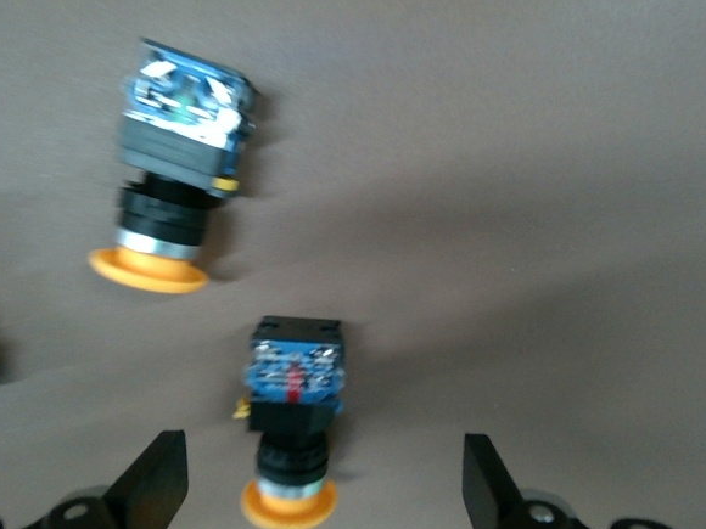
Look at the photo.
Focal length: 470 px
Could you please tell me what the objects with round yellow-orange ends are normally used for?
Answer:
Likely as push-button switches for controlling equipment
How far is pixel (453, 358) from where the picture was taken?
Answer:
200 mm
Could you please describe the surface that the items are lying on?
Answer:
A plain, smooth greyish surface
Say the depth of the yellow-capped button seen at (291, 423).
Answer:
175 mm
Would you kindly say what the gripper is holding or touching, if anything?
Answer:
Nothing; the gripper is empty
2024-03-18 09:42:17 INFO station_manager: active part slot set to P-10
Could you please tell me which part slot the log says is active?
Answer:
P-10
